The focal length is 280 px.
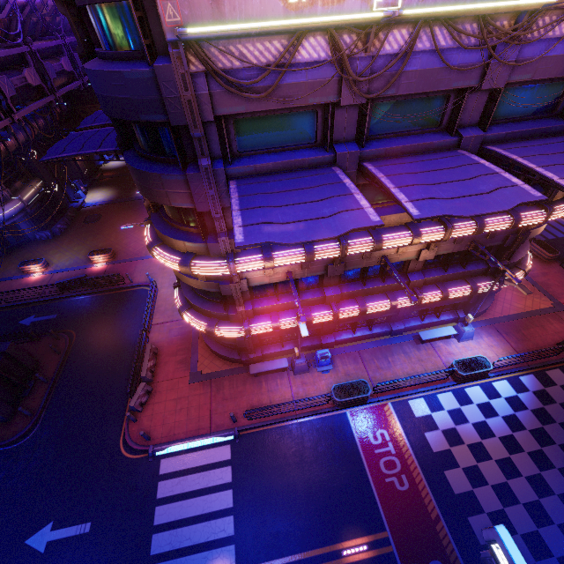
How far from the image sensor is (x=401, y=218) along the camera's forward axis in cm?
1305

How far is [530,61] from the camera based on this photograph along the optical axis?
8914 millimetres

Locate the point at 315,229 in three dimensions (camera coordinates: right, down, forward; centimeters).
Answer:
(92, -143, 768)

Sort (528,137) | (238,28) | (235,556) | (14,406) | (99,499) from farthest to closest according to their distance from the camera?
(14,406) > (99,499) > (235,556) > (528,137) > (238,28)

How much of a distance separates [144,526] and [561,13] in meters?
25.2

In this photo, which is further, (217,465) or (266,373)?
(266,373)

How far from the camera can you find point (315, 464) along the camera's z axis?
14812 mm

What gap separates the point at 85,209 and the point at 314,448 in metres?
38.5

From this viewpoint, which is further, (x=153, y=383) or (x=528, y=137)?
(x=153, y=383)

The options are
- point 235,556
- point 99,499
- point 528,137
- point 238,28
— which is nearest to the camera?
point 238,28

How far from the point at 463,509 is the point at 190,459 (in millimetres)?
13634

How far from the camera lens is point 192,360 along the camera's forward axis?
19422 millimetres

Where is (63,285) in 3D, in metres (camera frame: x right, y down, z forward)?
(-19.37, 0.27, 25.05)

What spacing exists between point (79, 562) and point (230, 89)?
66.1 feet

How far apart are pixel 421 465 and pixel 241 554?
9608 millimetres

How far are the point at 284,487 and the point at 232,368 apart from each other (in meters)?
7.35

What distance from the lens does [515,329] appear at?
64.9 feet

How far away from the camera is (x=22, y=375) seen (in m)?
18.7

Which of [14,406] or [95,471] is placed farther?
[14,406]

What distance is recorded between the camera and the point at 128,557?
500 inches

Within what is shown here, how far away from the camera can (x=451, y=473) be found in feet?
46.6

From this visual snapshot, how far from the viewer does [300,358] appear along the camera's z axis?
58.7ft

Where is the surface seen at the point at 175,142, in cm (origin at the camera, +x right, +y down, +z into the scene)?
(-367, -482, 973)
